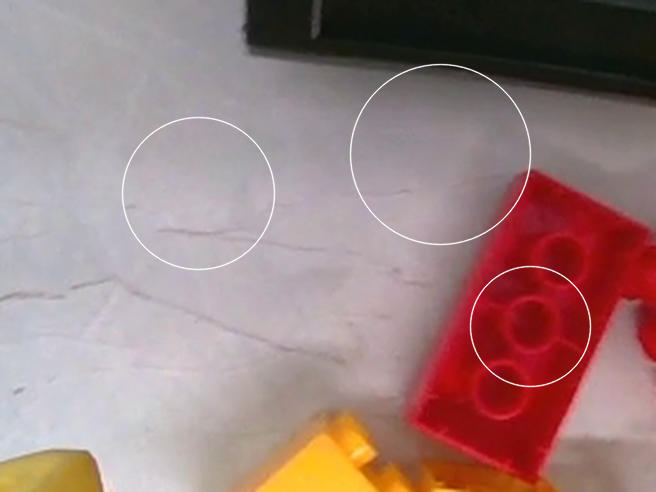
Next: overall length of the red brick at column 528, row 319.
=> ~6.4 cm
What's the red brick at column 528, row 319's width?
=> ~3.3 cm
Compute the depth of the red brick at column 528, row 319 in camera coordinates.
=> ~21.1 cm
